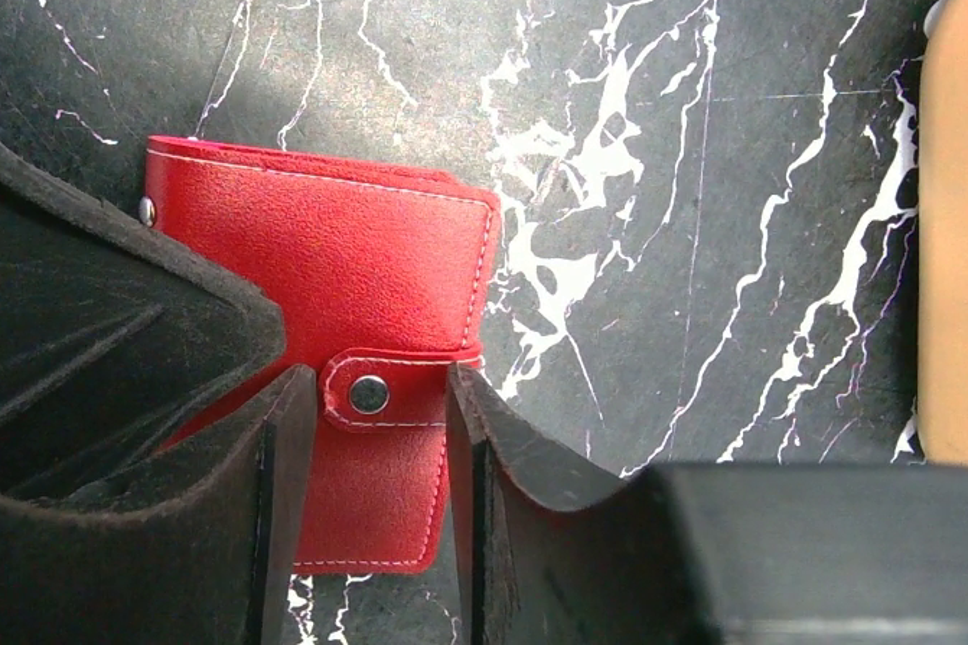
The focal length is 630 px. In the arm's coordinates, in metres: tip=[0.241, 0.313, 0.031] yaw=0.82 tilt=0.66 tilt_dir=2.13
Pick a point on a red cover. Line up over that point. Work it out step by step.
Red cover: at (359, 237)
Where the gripper would land: (376, 379)
Gap right in the picture ≈ -0.002 m
Gap up in the picture ≈ 0.033 m
Picture right, in the arm's axes = (cos(yaw), sin(yaw)) = (cos(0.82), sin(0.82)) = (0.682, 0.731)
Picture up, in the arm's axes = (-sin(yaw), cos(yaw)) = (-0.731, 0.682)
Move = gap right × picture right + gap up × picture up = -0.002 × (0.682, 0.731) + 0.033 × (-0.731, 0.682) = (-0.025, 0.021) m
New position = tip + move = (0.241, 0.313) + (-0.025, 0.021) = (0.216, 0.334) m
Length of the move = √((-0.025)² + 0.021²) = 0.033 m
Lined up already (within 0.02 m)? 0.033 ≥ 0.02, so no
